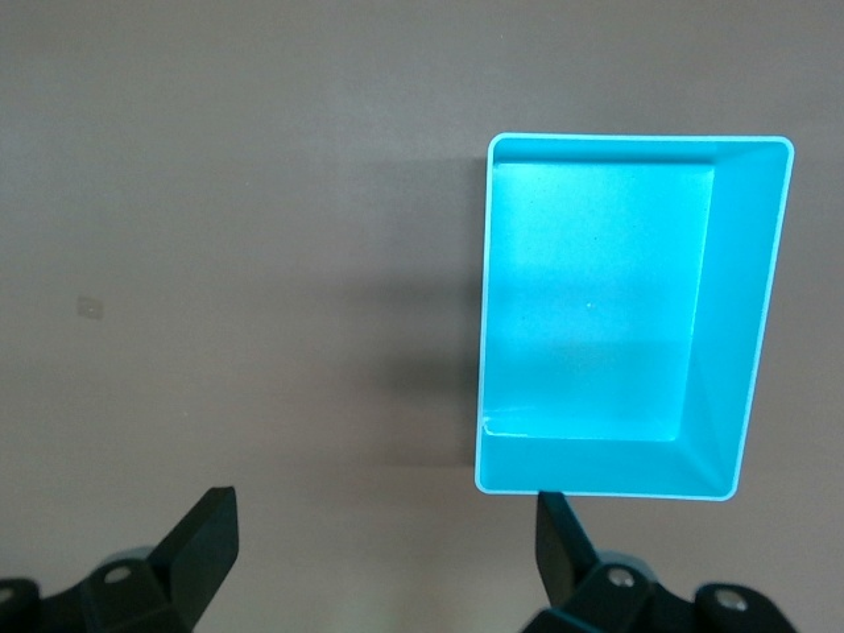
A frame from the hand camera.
Q1. How far does the hand have to reach forward to get level with the blue box at [631, 247]? Answer in a sentence.
A1. For the fingertips to be even with the blue box at [631, 247], the arm must advance 36.3 cm.

Q2. Lateral offset direction of the blue box at [631, 247] relative to the TCP: left or right? Answer in a sentence.
A2. With the gripper as reference, the blue box at [631, 247] sits to the right.

Q3. Find how much the blue box at [631, 247] is above or below the end effector axis, per the wrist camera. Answer in a sentence.
A3. The TCP, moving up or down in the tool frame to center on the blue box at [631, 247], needs to go 9.1 cm up.

